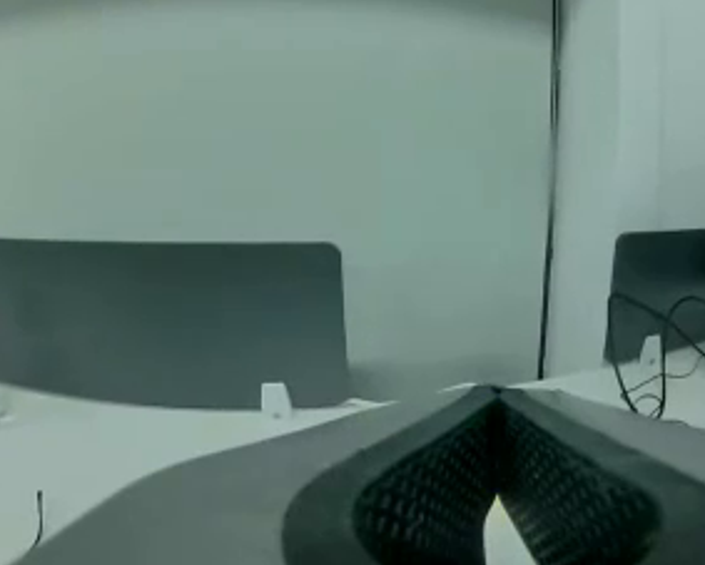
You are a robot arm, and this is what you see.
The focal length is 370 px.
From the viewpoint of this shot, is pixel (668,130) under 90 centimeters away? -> yes
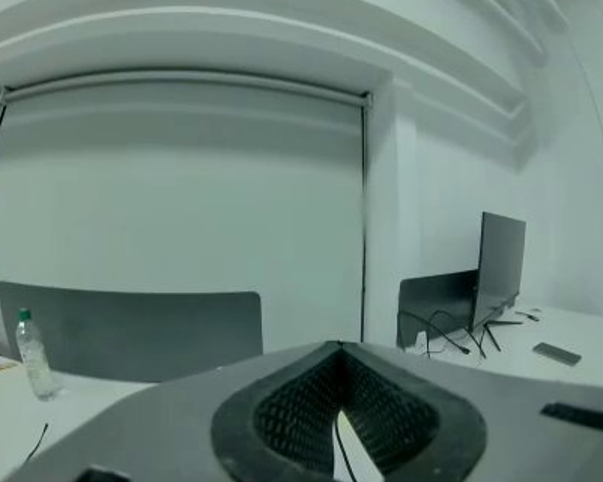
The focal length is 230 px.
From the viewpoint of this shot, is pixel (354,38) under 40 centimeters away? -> no
